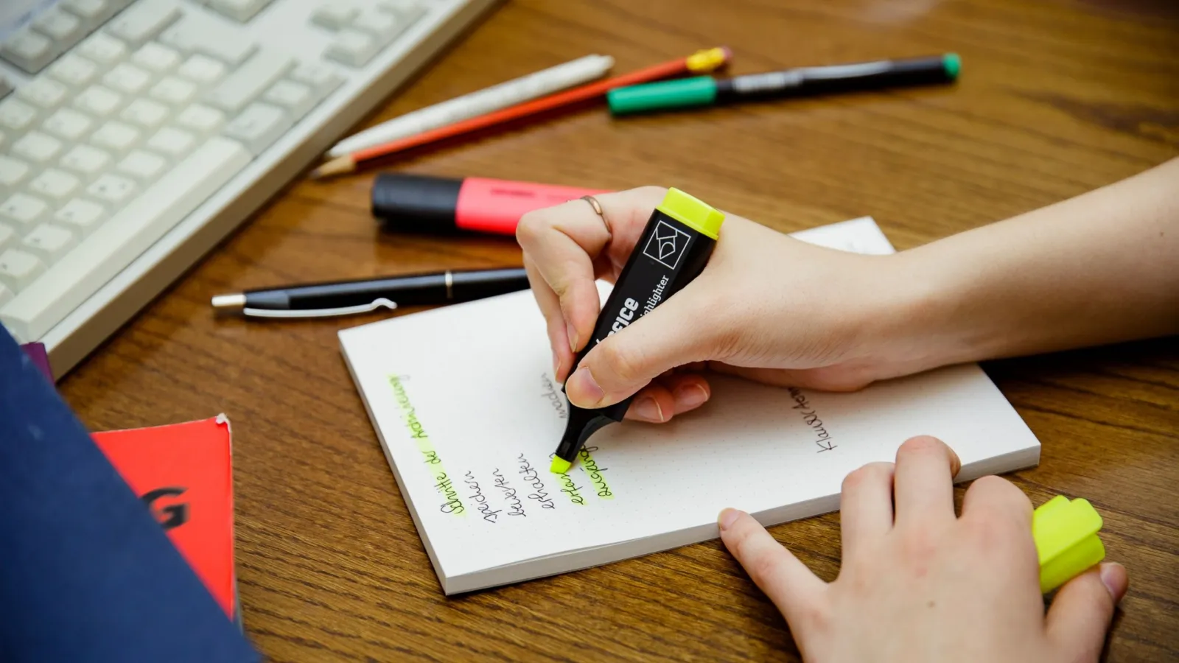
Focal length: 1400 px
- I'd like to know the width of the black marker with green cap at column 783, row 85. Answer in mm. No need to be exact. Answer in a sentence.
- The black marker with green cap at column 783, row 85 measures 10 mm across.
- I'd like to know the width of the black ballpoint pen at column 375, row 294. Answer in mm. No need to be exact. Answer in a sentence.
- The black ballpoint pen at column 375, row 294 measures 10 mm across.
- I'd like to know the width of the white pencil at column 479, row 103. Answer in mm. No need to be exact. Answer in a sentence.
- The white pencil at column 479, row 103 measures 8 mm across.
